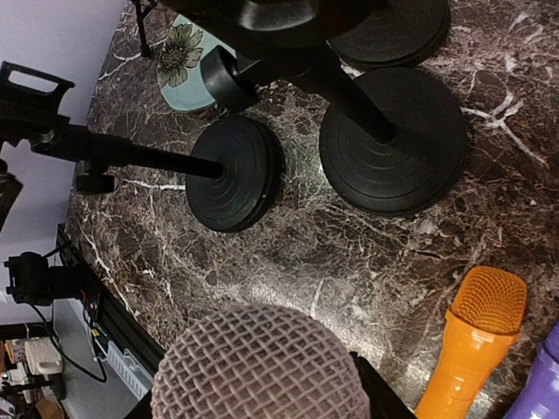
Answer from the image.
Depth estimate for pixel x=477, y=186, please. Around 7.2 in.
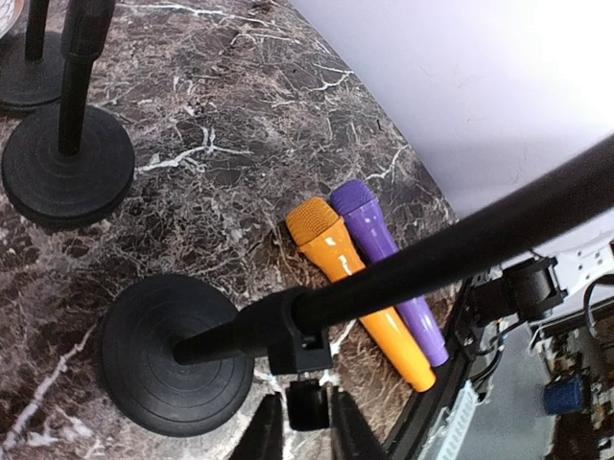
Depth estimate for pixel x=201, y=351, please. Around 6.0 in.
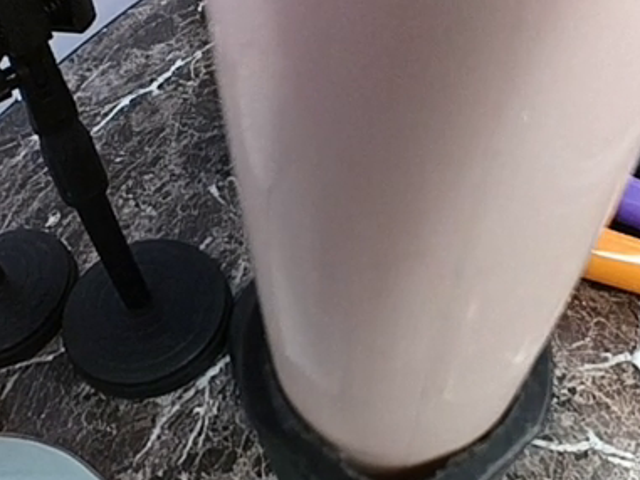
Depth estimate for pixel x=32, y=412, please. Around 11.9 in.
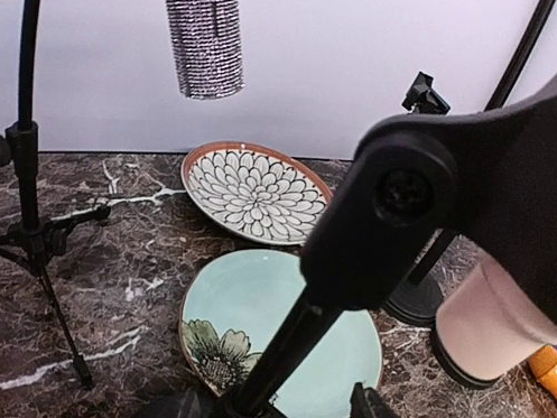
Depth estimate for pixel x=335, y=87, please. Around 24.7 in.
